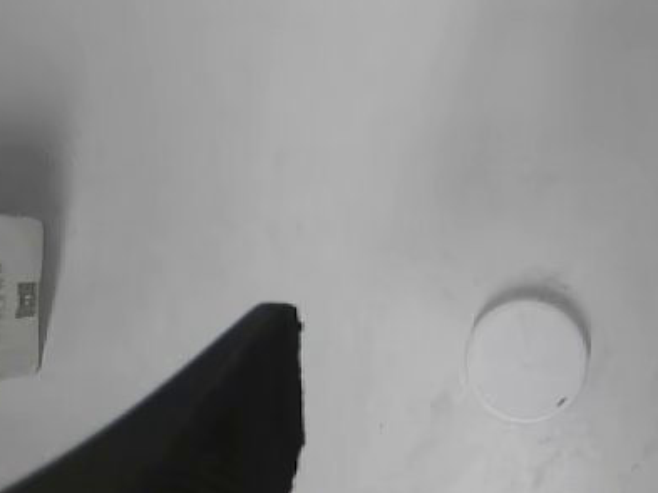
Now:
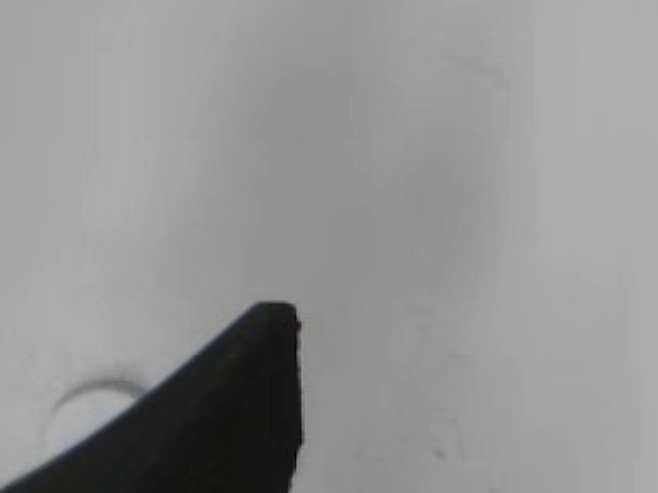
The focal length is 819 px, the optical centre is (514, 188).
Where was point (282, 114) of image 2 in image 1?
out of view
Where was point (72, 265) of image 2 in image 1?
[468, 171]
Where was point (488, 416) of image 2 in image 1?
out of view
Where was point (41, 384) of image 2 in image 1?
[446, 303]
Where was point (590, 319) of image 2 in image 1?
out of view
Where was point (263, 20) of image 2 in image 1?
out of view
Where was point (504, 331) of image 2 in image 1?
out of view
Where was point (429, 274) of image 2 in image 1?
out of view
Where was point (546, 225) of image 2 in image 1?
out of view
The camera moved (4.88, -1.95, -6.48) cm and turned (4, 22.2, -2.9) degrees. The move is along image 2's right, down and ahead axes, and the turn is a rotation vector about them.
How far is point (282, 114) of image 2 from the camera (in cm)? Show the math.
In image 1: out of view, so can't triangulate
Depth by eye: about 33.7 cm
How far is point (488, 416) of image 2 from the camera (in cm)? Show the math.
In image 1: out of view, so can't triangulate
Depth by eye: about 35.2 cm
